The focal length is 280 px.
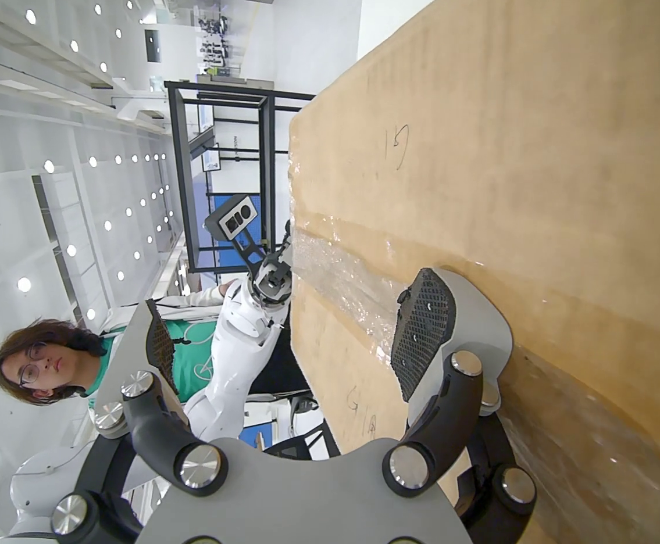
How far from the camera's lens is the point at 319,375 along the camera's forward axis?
0.793 ft

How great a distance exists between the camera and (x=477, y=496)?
6.9cm

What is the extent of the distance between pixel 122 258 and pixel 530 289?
6.665m

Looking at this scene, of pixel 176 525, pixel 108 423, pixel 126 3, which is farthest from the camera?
pixel 126 3

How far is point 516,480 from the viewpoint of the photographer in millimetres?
66

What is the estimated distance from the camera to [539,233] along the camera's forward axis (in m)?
0.078

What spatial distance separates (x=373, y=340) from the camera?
0.167 meters

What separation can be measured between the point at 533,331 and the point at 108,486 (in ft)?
0.398

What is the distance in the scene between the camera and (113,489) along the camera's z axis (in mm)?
62

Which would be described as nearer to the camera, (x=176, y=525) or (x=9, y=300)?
(x=176, y=525)

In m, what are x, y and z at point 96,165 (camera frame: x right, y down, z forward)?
(-4.221, -1.904, 4.734)

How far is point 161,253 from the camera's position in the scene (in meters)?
5.696

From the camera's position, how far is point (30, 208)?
12.079 ft

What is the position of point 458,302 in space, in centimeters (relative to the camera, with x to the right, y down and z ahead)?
(3.8, 1.0, 8.5)

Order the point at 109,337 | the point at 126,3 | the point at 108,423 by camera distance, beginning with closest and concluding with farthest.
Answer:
the point at 108,423 → the point at 109,337 → the point at 126,3

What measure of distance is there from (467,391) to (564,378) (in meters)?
0.031

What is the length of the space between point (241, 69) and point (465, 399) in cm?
540.3

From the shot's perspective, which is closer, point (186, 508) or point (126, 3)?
point (186, 508)

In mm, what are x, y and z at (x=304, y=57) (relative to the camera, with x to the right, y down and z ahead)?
(-264, -1995, 2572)

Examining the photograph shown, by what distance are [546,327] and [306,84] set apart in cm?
307.7

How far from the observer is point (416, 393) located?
82mm

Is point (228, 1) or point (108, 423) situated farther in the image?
point (228, 1)

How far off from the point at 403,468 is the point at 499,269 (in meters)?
0.066
